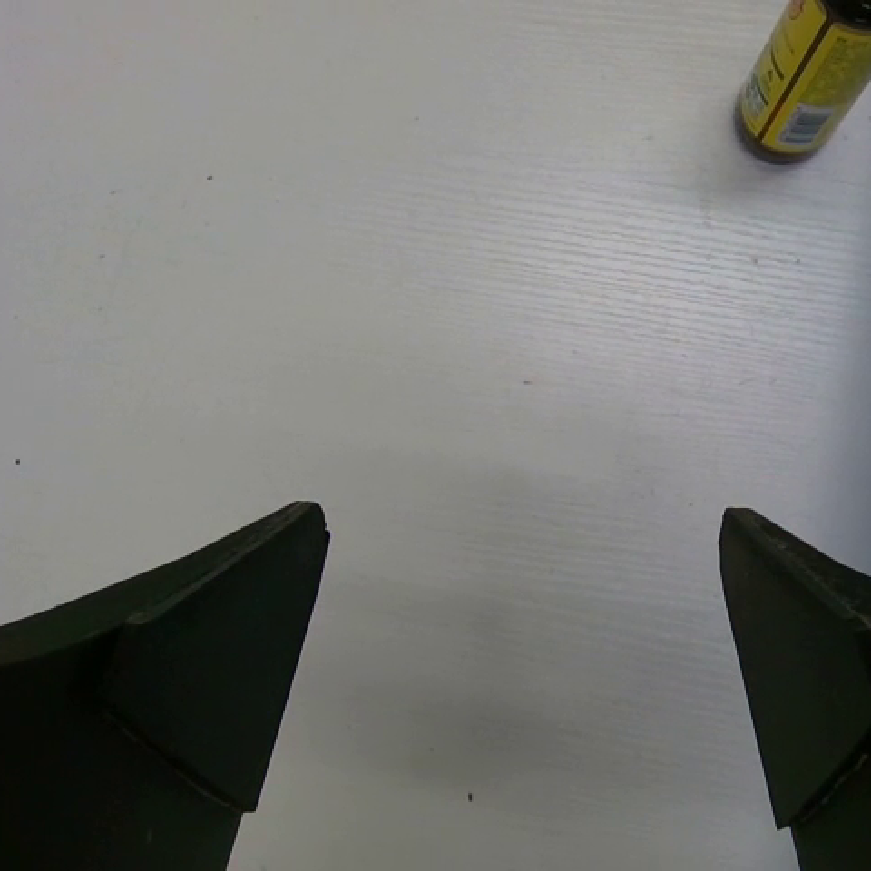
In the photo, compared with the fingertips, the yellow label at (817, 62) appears higher.
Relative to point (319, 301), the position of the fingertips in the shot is lower.
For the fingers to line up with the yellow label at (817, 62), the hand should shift 10 centimetres right.
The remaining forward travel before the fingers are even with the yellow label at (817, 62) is 17 centimetres.
